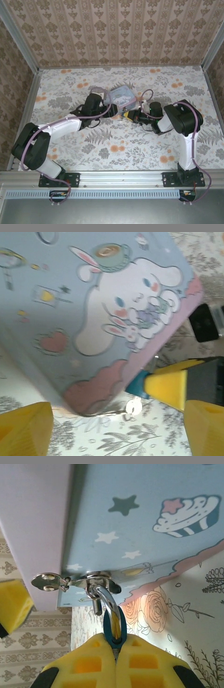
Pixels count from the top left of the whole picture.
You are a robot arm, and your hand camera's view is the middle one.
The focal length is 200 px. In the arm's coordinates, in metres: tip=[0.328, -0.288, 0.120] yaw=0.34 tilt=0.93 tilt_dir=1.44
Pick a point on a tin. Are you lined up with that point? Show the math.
Tin: at (76, 289)
Where the gripper would land if lowered vertically: (96, 410)
Gap right in the picture ~ -0.015 m
Gap up in the picture ~ 0.073 m
Picture right, in the arm's axes = (cos(yaw), sin(yaw)) = (cos(0.34), sin(0.34)) = (0.943, 0.333)
Picture up, in the arm's axes = (-sin(yaw), cos(yaw)) = (-0.333, 0.943)
Move = gap right * picture right + gap up * picture up = -0.015 * (0.943, 0.333) + 0.073 * (-0.333, 0.943) = (-0.038, 0.064) m
Target = tip + move = (0.328, -0.288) + (-0.038, 0.064) = (0.290, -0.224) m
Length of the move = sqrt((-0.038)**2 + 0.064**2) = 0.074 m
Lined up (within 0.02 m)? 0.074 >= 0.02, so no
